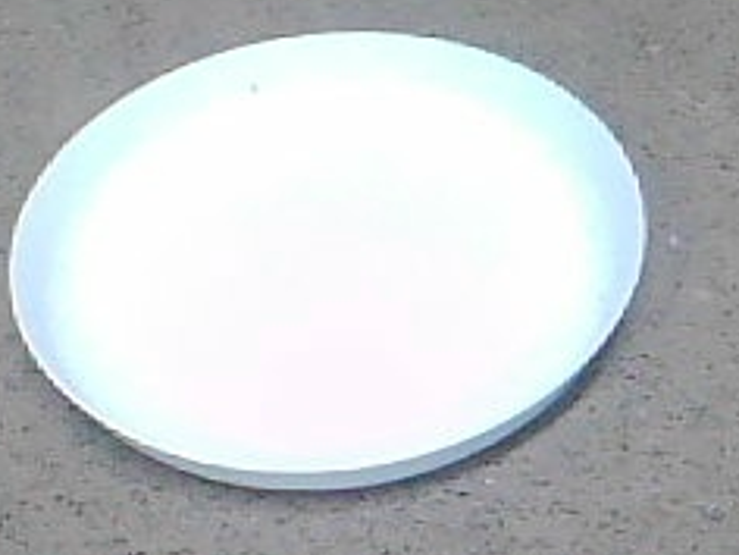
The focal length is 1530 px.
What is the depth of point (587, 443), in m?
0.407
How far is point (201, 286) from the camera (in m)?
0.455
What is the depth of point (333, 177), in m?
0.485
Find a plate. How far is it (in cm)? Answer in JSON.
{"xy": [320, 261], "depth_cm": 45.8}
